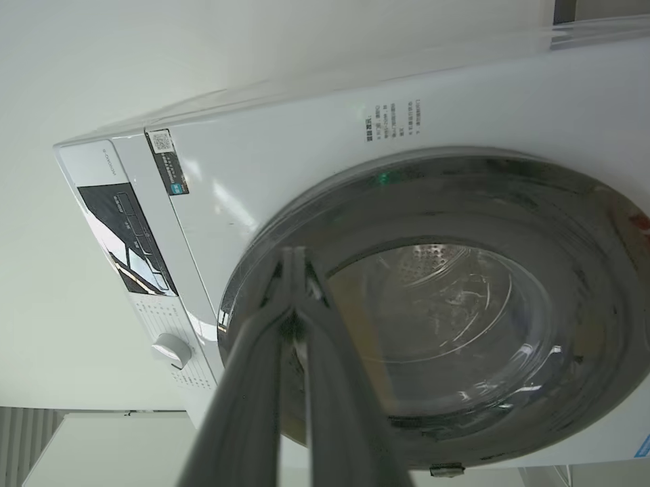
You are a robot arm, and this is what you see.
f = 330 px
> What's the camera's distance to pixel <468, 150>?
11.4 inches, roughly.
> Depth check: which is nearer the camera, pixel <487, 339> or pixel <134, 133>?
Pixel <134, 133> is nearer.
> How far is pixel <465, 74> located from pixel <336, 111>?
Straight line: 4.3 inches.
